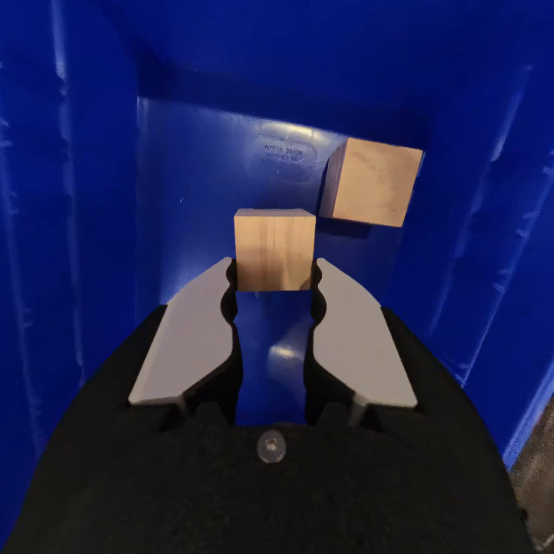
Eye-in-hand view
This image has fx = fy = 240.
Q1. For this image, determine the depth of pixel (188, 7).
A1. About 10.3 cm.

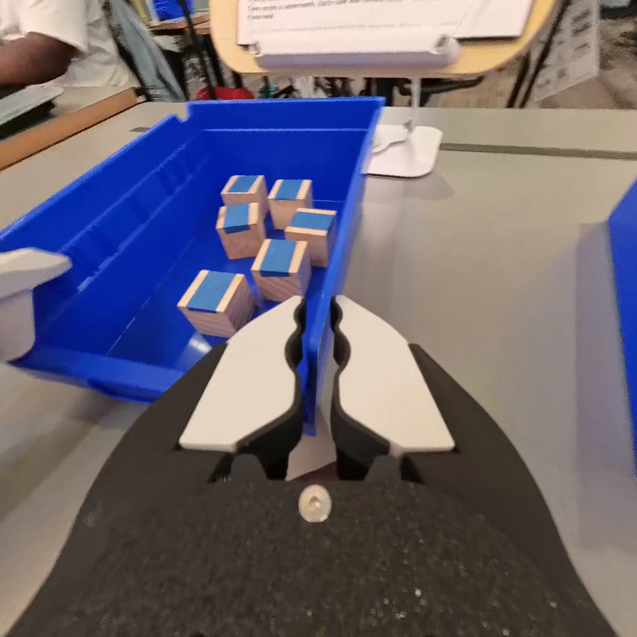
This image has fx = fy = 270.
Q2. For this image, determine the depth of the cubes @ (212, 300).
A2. About 19.9 cm.

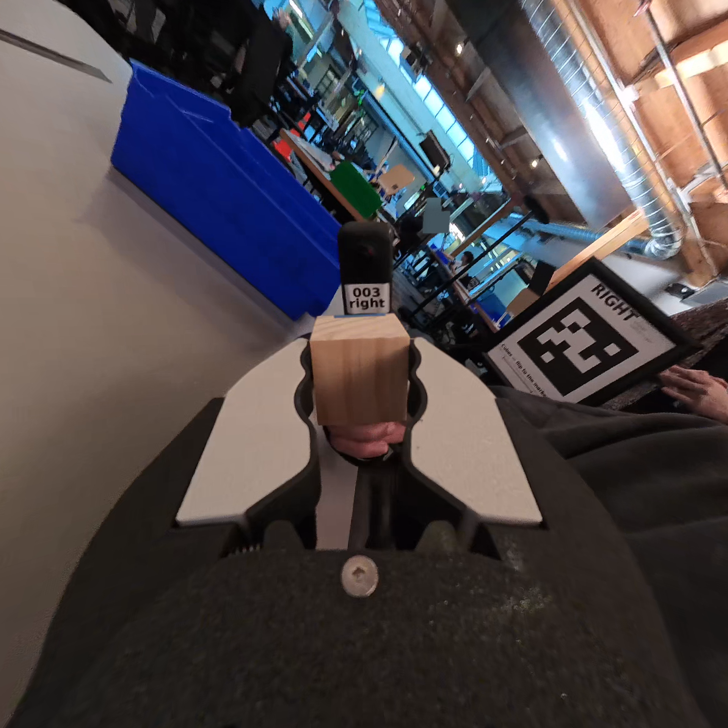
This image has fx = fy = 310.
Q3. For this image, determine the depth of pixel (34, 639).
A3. About 12.1 cm.

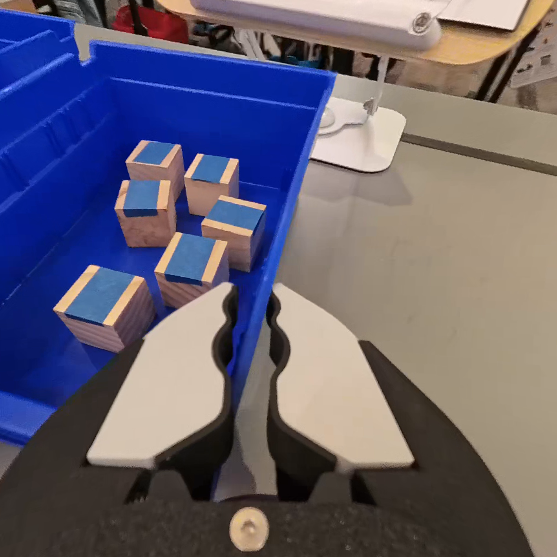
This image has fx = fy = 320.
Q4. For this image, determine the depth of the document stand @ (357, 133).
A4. About 42.7 cm.

